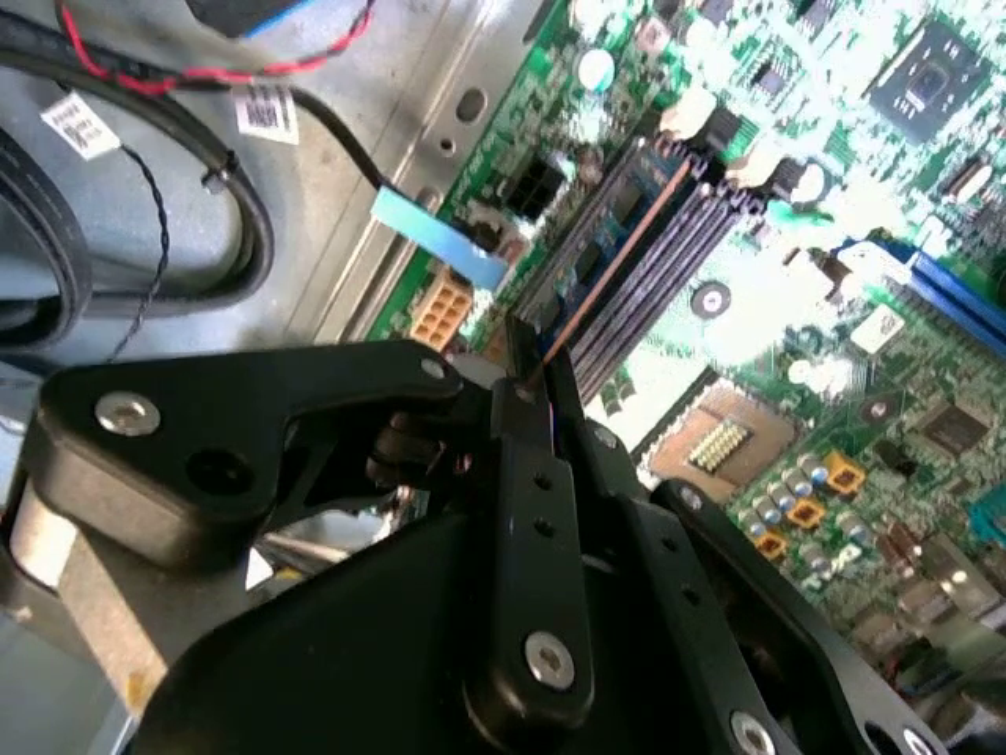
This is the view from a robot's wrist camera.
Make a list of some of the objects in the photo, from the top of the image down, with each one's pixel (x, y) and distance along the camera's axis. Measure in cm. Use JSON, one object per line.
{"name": "black cable", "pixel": [304, 98], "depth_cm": 15.0}
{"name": "black cable", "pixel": [30, 195], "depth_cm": 13.5}
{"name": "black cable", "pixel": [253, 260], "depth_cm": 17.7}
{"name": "blue expansion slot", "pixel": [931, 282], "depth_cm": 17.3}
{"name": "black RAM slot", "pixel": [632, 307], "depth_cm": 17.5}
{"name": "green motherboard", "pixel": [854, 427], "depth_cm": 20.8}

